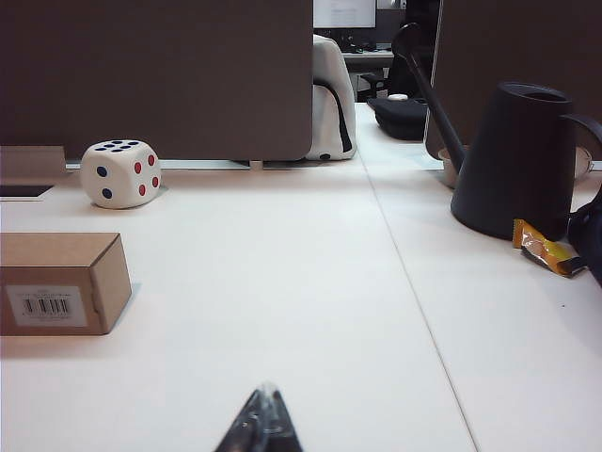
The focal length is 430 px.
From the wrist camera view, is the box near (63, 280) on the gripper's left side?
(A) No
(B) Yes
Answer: (B) Yes
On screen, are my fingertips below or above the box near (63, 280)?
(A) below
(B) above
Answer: (A) below
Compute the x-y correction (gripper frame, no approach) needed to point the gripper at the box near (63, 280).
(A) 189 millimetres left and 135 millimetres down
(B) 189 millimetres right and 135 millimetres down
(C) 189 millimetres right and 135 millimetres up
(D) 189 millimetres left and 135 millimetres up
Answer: (A) 189 millimetres left and 135 millimetres down
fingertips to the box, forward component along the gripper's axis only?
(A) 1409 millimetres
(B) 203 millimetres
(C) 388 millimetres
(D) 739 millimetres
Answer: (B) 203 millimetres
